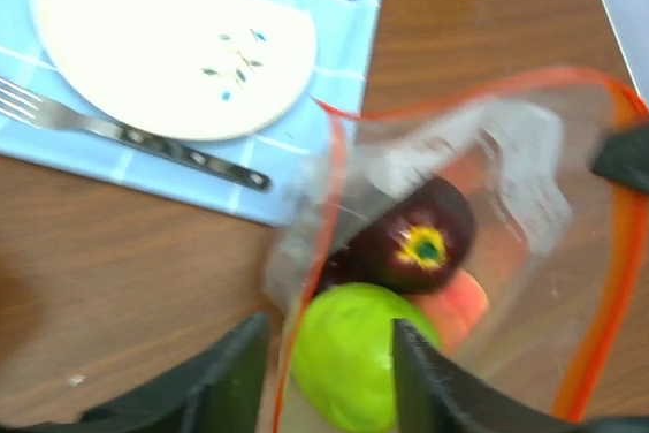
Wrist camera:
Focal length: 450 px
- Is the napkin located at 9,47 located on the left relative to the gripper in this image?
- Yes
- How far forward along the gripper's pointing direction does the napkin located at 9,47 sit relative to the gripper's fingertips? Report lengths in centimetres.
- 24 centimetres
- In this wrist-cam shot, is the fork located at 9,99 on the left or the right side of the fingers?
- Left
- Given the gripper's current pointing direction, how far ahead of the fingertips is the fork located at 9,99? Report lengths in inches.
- 8 inches
